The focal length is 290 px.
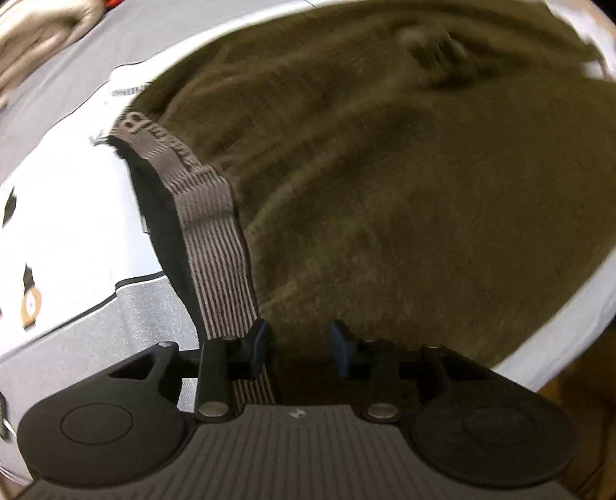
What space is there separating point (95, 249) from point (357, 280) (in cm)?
22.5

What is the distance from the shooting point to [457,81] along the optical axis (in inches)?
7.69

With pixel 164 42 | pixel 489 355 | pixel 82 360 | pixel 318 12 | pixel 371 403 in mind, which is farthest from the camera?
pixel 164 42

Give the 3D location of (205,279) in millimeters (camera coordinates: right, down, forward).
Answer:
(-61, 13, 180)

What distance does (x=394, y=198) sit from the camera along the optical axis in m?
0.172

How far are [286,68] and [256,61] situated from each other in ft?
0.119

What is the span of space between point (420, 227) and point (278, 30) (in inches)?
10.33

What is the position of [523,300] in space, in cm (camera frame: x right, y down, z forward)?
(15.9, 2.9, 15.8)

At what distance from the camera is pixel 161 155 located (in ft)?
0.682

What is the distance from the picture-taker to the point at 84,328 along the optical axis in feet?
0.645

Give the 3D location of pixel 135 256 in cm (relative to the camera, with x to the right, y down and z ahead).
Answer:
(-13.2, -0.2, 20.7)

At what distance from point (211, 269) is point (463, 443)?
16.7 cm

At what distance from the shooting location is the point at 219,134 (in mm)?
208

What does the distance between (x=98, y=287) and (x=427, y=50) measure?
1.209 ft

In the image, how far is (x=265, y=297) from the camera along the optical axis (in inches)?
6.78

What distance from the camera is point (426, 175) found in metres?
0.175

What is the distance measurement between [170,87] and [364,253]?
0.246 metres

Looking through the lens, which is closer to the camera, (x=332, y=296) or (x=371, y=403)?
(x=371, y=403)

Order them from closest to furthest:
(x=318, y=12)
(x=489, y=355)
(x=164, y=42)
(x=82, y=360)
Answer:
1. (x=489, y=355)
2. (x=82, y=360)
3. (x=318, y=12)
4. (x=164, y=42)

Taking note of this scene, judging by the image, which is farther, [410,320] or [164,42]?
[164,42]

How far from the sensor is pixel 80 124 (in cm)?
27.0

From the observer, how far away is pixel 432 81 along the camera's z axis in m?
0.197

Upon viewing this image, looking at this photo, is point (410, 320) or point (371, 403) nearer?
point (371, 403)
